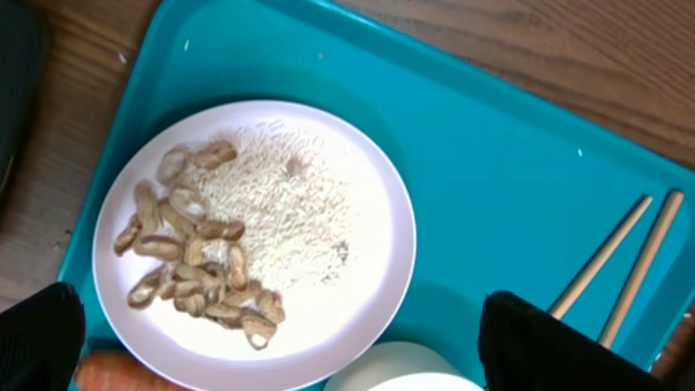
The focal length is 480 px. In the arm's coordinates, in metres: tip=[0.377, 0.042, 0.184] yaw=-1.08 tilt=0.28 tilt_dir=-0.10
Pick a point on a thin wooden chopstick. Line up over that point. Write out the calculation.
Thin wooden chopstick: pixel (673, 202)
Spot straight below the gripper: (230, 129)
Gap right in the image ≈ 0.304 m
Gap up in the image ≈ -0.058 m
Image right, in the arm's axes = (cos(yaw), sin(yaw)) = (cos(-1.08), sin(-1.08)) = (0.471, -0.882)
Image up, in the arm's axes = (-sin(yaw), cos(yaw)) = (0.882, 0.471)
Move = gap right · image right + gap up · image up = 0.304 · (0.471, -0.882) + (-0.058) · (0.882, 0.471) = (0.092, -0.295) m
Target = tip + move = (0.377, 0.042) + (0.092, -0.295) = (0.469, -0.253) m
Length of the move = √(0.092² + (-0.295)²) = 0.309 m
Lined up already (within 0.02 m)? 0.309 ≥ 0.02, so no
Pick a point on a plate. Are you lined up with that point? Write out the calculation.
Plate: pixel (201, 354)
Spot straight below the gripper: (230, 129)
Gap right in the image ≈ -0.020 m
Gap up in the image ≈ -0.142 m
Image right, in the arm's axes = (cos(yaw), sin(yaw)) = (cos(-1.08), sin(-1.08)) = (0.471, -0.882)
Image up, in the arm's axes = (-sin(yaw), cos(yaw)) = (0.882, 0.471)
Move = gap right · image right + gap up · image up = -0.020 · (0.471, -0.882) + (-0.142) · (0.882, 0.471) = (-0.135, -0.049) m
Target = tip + move = (0.377, 0.042) + (-0.135, -0.049) = (0.242, -0.007) m
Length of the move = √((-0.135)² + (-0.049)²) = 0.144 m
Lined up (within 0.02 m)? 0.144 ≥ 0.02, so no
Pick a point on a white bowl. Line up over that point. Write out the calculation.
White bowl: pixel (397, 374)
Spot straight below the gripper: (230, 129)
Gap right in the image ≈ 0.094 m
Gap up in the image ≈ -0.142 m
Image right, in the arm's axes = (cos(yaw), sin(yaw)) = (cos(-1.08), sin(-1.08)) = (0.471, -0.882)
Image up, in the arm's axes = (-sin(yaw), cos(yaw)) = (0.882, 0.471)
Move = gap right · image right + gap up · image up = 0.094 · (0.471, -0.882) + (-0.142) · (0.882, 0.471) = (-0.081, -0.150) m
Target = tip + move = (0.377, 0.042) + (-0.081, -0.150) = (0.296, -0.108) m
Length of the move = √((-0.081)² + (-0.150)²) = 0.170 m
Lined up already (within 0.02 m)? 0.170 ≥ 0.02, so no
